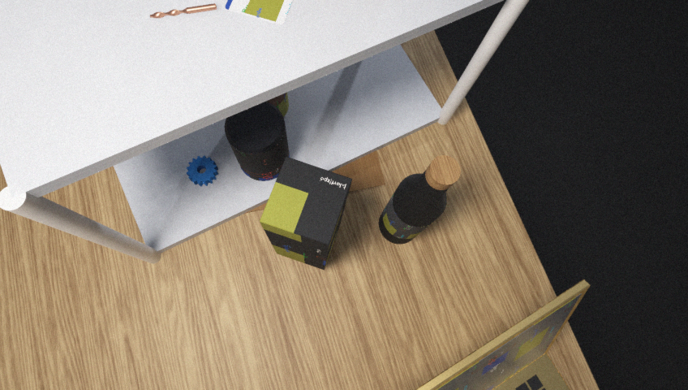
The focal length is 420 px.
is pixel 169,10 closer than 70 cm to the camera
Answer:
yes
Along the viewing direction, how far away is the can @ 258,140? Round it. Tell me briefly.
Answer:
The depth is 51 cm.
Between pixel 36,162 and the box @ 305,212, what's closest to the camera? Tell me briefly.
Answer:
Pixel 36,162 sits closer.
